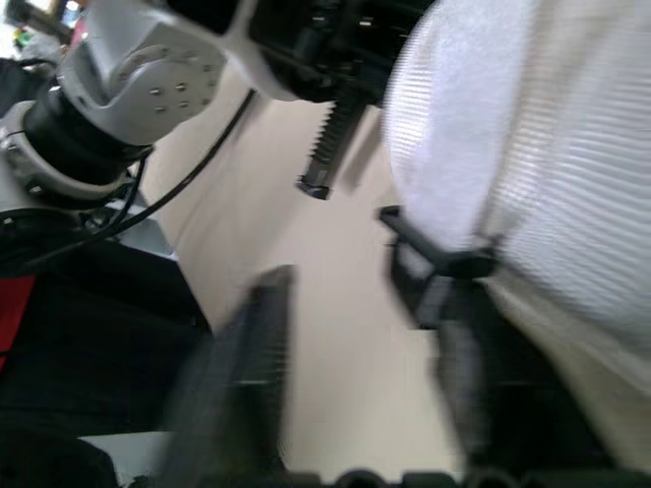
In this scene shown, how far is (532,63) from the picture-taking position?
2.58 inches

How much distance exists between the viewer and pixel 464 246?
3.16 inches

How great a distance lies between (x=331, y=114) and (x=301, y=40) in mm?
33

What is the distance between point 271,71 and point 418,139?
7.1cm

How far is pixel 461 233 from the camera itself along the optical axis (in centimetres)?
8.1

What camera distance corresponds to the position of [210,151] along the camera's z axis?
27.3cm

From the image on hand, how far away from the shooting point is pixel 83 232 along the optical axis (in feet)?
0.790

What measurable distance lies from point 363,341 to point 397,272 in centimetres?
6.1

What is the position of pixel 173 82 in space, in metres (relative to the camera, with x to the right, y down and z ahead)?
(-0.069, -0.076, 0.180)

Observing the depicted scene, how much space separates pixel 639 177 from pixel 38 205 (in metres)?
0.262

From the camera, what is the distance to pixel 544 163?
0.216ft

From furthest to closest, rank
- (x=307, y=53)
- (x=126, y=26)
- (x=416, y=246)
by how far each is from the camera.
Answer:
(x=126, y=26) > (x=307, y=53) > (x=416, y=246)

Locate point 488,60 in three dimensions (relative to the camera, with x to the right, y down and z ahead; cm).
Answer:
(3.0, -3.5, 7.2)

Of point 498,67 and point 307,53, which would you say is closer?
point 498,67

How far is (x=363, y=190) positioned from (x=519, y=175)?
0.101m

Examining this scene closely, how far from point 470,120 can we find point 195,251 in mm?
219

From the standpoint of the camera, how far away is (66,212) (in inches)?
9.12

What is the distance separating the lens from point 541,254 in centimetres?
6.9

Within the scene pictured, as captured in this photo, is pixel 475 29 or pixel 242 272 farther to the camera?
pixel 242 272

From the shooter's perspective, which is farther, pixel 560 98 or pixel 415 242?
pixel 415 242

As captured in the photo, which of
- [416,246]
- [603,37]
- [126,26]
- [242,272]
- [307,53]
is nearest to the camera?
[603,37]

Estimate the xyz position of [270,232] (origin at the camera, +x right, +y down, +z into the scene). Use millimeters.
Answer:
(-29, -8, 210)

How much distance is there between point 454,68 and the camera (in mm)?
80
